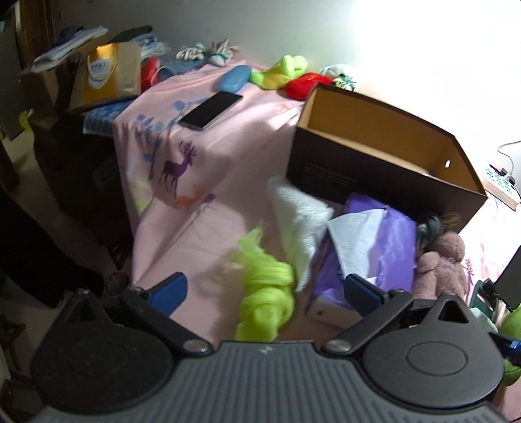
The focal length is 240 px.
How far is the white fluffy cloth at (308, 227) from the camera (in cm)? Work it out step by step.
True size ≈ 5.6 cm
Edge pixels: (280, 235), (327, 222)
Apparent size = √((327 − 280)² + (235 − 222)²) = 49 px
Depth = focal length × true size / apparent size = 240 × 5.6 / 49 = 27.4 cm
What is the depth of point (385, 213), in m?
0.27
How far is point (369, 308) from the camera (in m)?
0.10
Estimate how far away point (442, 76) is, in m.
0.49
